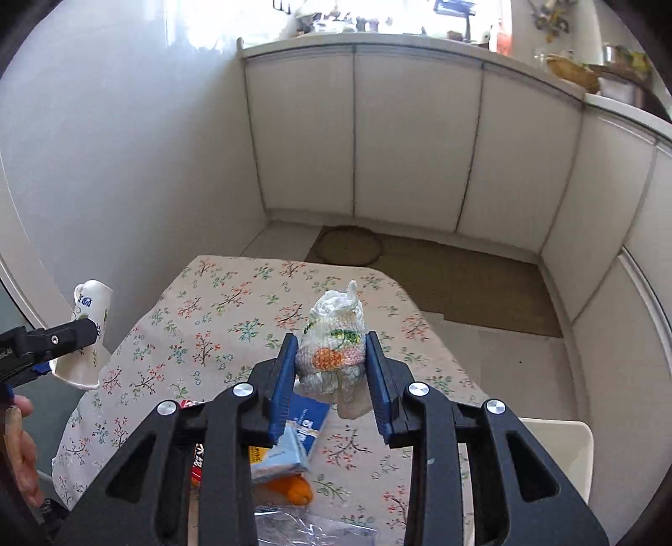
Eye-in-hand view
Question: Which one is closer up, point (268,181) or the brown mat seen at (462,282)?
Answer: the brown mat seen at (462,282)

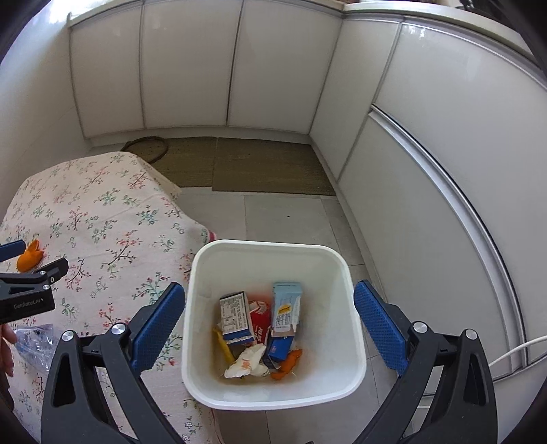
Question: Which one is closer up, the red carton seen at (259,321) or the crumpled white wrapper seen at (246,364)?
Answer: the crumpled white wrapper

